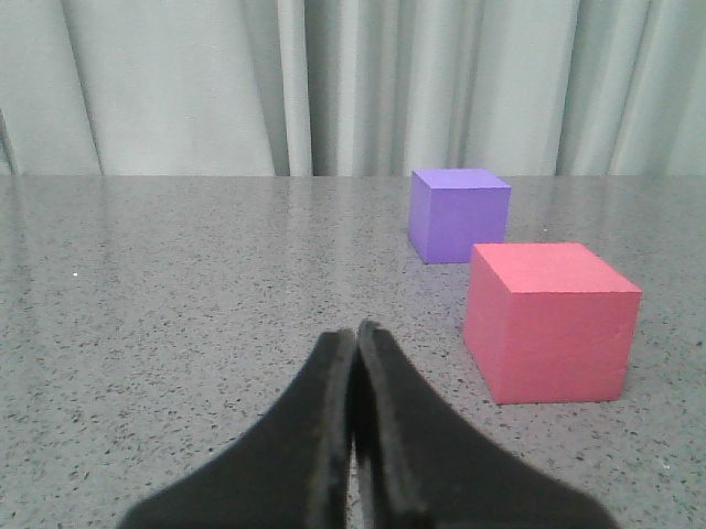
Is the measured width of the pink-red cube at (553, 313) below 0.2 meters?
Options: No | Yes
Yes
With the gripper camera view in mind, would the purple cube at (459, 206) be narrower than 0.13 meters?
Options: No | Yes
Yes
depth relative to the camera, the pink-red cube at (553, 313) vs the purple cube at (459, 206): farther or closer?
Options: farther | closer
closer
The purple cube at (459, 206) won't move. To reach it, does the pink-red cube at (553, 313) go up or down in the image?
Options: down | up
up
